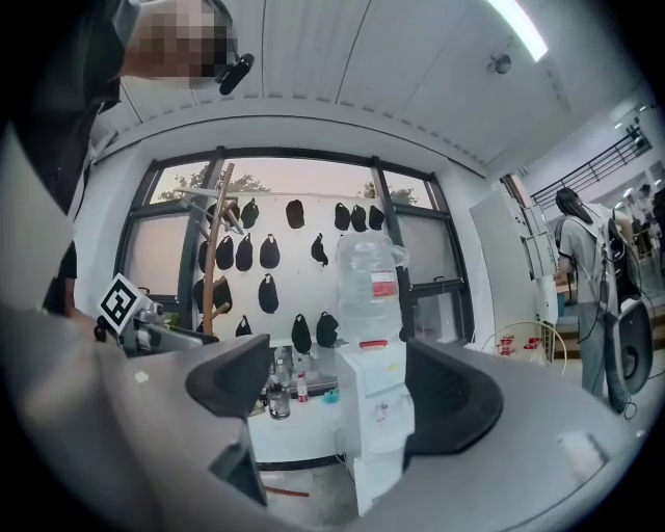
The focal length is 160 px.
From the spot at x=327, y=225, how far is the spot at x=251, y=209? (Unit: cm)
=> 66.1 cm
Nearer to camera: the spot at x=327, y=225, or the spot at x=318, y=349?
=> The spot at x=318, y=349 is closer to the camera.
please estimate depth for the spot at x=251, y=209
(Unit: cm)
=> The spot at x=251, y=209 sits about 118.7 cm away.
From the camera, how far is the spot at x=314, y=327? (Unit: cm)
=> I'd estimate 110.4 cm.
Distance, the spot at x=452, y=140 to the spot at x=259, y=153? (Unit: cm)
=> Roughly 248.0 cm.
